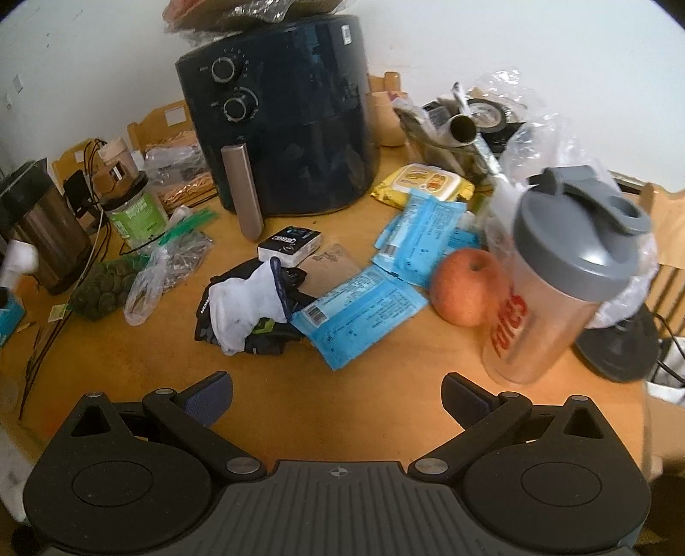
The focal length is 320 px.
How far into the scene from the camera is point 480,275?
0.872ft

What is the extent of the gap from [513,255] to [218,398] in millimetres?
186

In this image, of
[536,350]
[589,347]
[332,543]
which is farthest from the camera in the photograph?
[589,347]

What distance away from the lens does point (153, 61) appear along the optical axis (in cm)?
58.1

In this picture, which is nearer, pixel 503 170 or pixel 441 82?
pixel 503 170

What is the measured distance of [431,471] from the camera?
61 mm

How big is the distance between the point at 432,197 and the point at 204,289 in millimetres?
297

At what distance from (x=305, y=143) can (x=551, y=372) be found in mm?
367

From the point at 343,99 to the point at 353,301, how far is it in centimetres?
24.3

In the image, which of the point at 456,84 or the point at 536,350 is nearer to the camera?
the point at 536,350

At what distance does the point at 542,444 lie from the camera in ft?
0.206

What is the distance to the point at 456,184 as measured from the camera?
380 millimetres

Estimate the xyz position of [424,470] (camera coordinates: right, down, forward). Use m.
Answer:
(0.019, 0.038, 0.061)

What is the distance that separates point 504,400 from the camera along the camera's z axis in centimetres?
9.6

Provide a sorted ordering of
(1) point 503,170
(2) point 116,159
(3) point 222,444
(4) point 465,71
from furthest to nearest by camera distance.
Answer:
(4) point 465,71 → (2) point 116,159 → (1) point 503,170 → (3) point 222,444

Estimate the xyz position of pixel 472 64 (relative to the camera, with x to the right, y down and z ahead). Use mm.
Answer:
(267, -464, 477)

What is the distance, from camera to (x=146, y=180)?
0.428 metres

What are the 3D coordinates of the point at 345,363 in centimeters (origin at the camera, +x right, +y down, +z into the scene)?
(0.6, 5.9, 28.0)

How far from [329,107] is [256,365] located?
29.8 cm

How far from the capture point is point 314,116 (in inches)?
12.91

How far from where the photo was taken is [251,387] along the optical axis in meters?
0.294

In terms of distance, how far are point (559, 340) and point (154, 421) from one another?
23.1cm

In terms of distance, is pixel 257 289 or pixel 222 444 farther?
pixel 257 289
